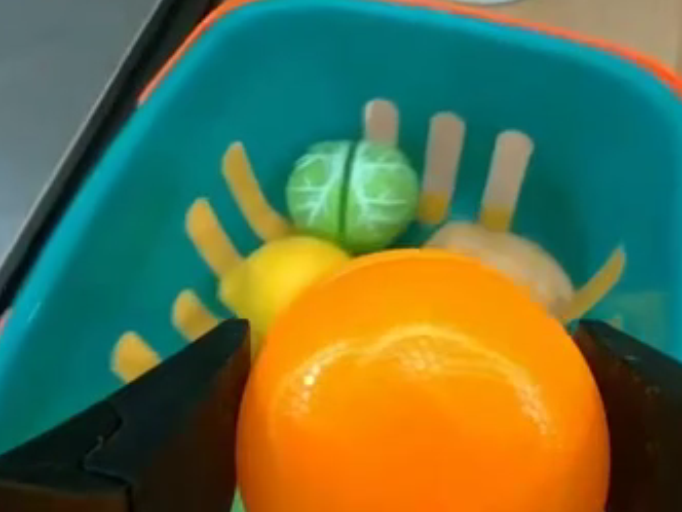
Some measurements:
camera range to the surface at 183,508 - 7.2 centimetres
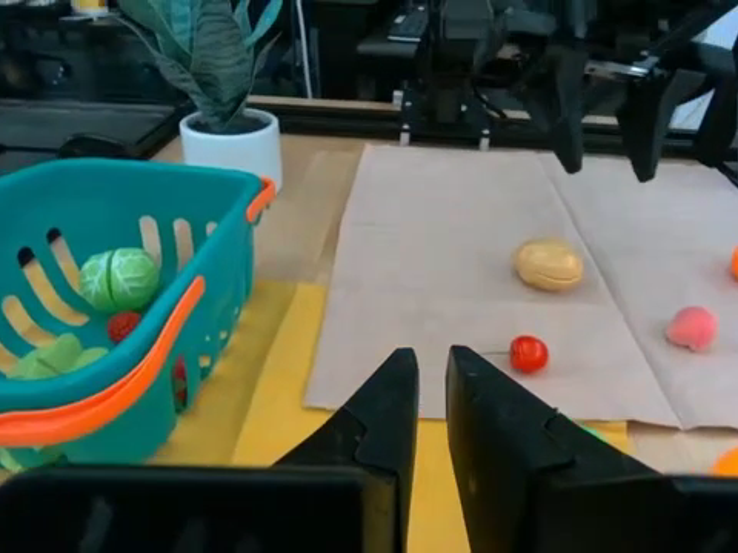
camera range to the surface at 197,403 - 29.5 centimetres
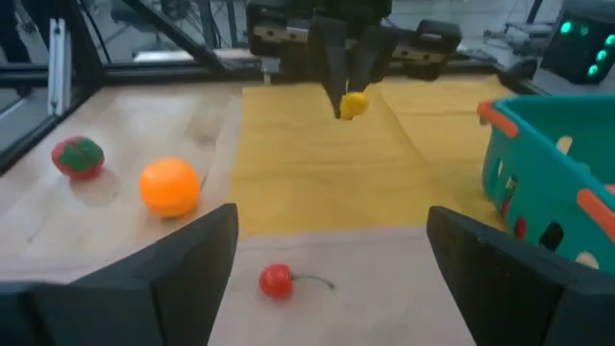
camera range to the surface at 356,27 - 27.7 centimetres
